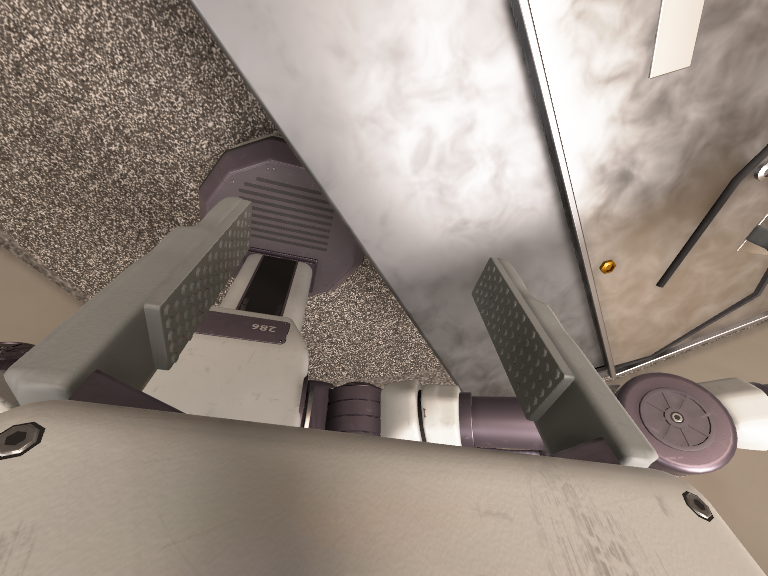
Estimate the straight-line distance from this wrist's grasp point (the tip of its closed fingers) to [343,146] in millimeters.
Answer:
350

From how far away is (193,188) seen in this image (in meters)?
1.146

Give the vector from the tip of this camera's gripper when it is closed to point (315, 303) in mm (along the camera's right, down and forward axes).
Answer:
(-303, 86, 1314)

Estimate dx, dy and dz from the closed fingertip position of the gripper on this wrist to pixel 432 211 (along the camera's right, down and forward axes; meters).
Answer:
(0.080, -0.103, 0.359)

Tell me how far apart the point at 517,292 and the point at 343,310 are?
1.391 metres

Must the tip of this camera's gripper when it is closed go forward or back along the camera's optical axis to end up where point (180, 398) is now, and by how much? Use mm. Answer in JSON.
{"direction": "forward", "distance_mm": 213}

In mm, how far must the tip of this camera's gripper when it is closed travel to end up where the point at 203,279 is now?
71

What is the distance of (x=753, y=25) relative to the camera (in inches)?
15.19

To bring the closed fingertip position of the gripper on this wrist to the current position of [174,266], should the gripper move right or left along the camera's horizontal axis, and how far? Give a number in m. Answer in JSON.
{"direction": "left", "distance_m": 0.050}

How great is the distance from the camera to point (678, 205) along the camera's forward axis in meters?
0.509

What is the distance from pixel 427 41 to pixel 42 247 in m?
1.584

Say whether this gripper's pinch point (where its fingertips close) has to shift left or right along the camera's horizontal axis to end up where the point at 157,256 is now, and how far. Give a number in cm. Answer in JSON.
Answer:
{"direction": "left", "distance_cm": 5.5}

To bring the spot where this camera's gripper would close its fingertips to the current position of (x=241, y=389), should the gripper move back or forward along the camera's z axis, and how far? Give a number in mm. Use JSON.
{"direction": "forward", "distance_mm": 242}

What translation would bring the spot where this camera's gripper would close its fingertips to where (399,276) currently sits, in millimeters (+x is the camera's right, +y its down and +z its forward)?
(32, -4, 420)

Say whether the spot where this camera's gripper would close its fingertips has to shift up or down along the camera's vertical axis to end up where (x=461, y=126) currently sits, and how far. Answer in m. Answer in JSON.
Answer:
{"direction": "up", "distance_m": 0.203}

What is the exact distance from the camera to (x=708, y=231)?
53.9cm

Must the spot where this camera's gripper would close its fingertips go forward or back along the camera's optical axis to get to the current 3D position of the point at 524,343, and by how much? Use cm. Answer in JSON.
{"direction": "back", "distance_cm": 3.4}

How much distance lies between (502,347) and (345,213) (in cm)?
40.8

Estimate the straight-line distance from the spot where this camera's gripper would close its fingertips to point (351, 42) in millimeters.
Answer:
362

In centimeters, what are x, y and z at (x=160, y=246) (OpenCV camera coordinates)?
(-6.2, -1.2, 9.0)
